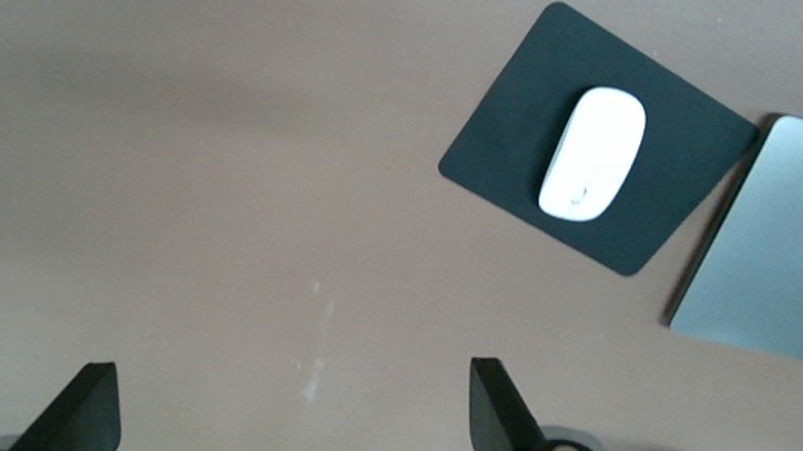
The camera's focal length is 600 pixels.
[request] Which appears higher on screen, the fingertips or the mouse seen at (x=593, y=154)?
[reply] The mouse seen at (x=593, y=154).
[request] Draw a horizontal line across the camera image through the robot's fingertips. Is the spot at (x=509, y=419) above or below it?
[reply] Below.
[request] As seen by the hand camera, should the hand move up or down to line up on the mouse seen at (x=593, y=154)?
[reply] Up.
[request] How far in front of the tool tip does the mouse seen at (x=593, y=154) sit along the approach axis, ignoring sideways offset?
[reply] 30 cm.
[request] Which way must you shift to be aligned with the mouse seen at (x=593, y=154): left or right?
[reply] Right.
